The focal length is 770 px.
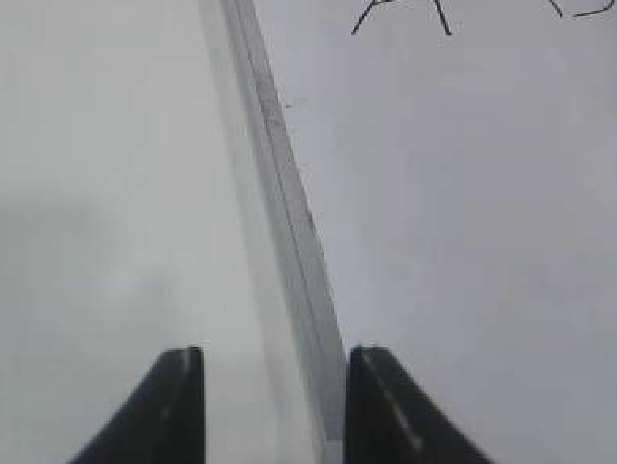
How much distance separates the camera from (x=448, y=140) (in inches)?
17.71

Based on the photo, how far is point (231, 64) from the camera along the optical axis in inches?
18.80

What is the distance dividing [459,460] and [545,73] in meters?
0.44

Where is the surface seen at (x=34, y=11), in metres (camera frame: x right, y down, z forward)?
(-0.176, -0.141, 0.488)

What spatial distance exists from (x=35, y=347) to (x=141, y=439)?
0.923 ft

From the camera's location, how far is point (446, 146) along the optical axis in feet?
1.47

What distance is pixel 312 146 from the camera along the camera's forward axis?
0.44m

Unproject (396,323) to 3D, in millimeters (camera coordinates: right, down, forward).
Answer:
(42, 44, 374)

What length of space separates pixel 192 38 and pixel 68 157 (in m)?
0.12

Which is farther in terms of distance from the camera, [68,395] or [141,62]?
[141,62]

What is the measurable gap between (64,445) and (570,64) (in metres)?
0.37

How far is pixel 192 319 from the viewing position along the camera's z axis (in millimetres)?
365

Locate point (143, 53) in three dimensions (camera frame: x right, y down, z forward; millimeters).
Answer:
(-103, -111, 475)

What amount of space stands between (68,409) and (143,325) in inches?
1.97

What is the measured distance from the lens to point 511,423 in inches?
13.78

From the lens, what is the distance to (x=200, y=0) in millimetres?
511

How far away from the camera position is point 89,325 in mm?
358

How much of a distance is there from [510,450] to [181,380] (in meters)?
0.27

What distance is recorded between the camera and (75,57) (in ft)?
1.53
